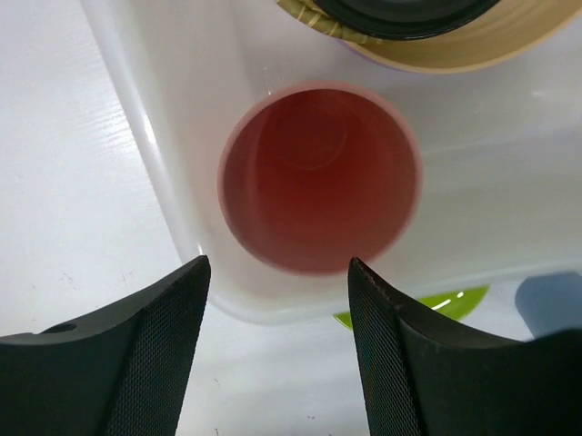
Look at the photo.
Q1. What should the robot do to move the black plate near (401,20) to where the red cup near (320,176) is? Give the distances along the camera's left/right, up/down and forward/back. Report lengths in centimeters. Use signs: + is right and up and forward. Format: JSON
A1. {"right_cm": -3.9, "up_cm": -7.8, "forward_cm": 7.0}

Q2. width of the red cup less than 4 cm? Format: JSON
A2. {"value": false}

